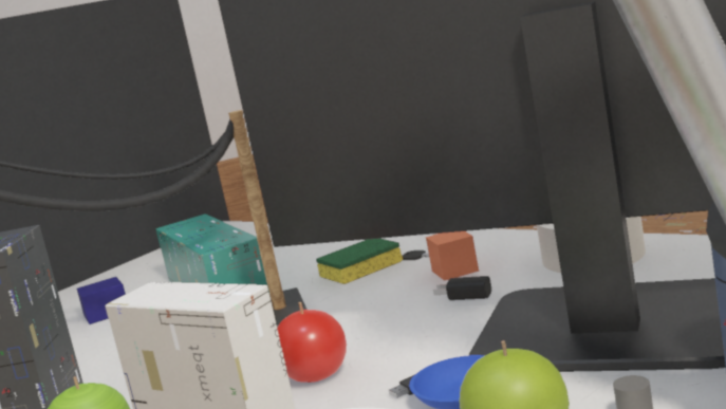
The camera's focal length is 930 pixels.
### Tell me the distance from the viewpoint to the box near [20, 329]. [cm]
76.1 cm

### How much farther off is the block near [452, 255] than the point at [644, 85] in cm?
27.6 cm

### Any idea how far the point at [332, 219] is from the block near [452, 255] in cm?
19.6 cm

### Figure out whether the point at [138, 132] or the point at [332, 219] is nearer the camera.
the point at [332, 219]

### Camera-to-point at [250, 370] range in cm?
50.1 cm

### How much distance separates the camera from the point at [712, 324] in cm?
76.5 cm

